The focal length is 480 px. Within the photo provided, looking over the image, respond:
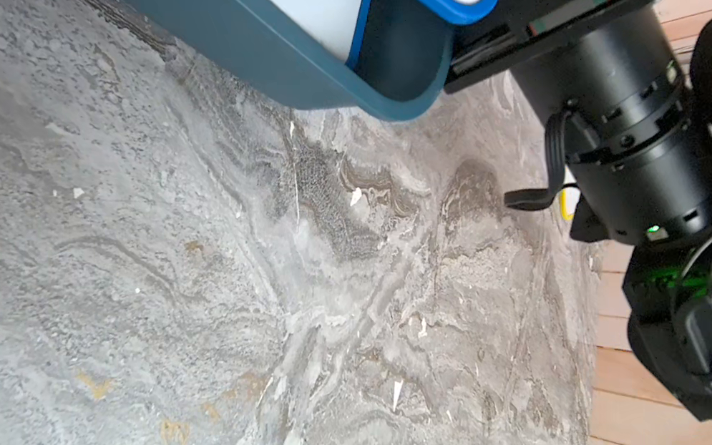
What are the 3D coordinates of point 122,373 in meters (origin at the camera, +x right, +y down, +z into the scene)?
(-0.090, 0.054, 0.181)

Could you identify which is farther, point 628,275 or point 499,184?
point 499,184

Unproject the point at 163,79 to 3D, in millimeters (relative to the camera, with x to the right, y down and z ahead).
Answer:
(-79, -54, 192)

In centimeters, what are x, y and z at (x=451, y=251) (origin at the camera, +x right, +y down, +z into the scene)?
(7.4, 2.2, 38.0)

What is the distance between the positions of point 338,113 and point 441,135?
119 millimetres

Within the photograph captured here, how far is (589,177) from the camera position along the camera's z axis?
0.204m

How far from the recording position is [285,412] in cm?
24.6

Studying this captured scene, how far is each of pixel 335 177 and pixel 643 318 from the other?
0.162 metres

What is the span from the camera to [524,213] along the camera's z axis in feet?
1.630

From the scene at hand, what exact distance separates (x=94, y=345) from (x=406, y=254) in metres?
0.206

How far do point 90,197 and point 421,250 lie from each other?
0.746 ft

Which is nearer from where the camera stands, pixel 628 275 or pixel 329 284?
pixel 628 275

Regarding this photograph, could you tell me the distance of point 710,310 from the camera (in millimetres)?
198

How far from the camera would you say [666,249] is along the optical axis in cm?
20.8

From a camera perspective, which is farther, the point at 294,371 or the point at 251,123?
the point at 294,371

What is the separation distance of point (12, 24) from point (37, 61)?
0.012 m

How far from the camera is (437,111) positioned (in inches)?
14.24

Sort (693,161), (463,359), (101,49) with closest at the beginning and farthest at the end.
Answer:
(101,49)
(693,161)
(463,359)

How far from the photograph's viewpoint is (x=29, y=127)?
6.10 inches

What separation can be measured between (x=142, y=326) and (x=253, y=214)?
0.070 m

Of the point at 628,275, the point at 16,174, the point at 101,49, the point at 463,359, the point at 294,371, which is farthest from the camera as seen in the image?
the point at 463,359

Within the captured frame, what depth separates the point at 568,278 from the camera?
0.618 m

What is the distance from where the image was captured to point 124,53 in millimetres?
179
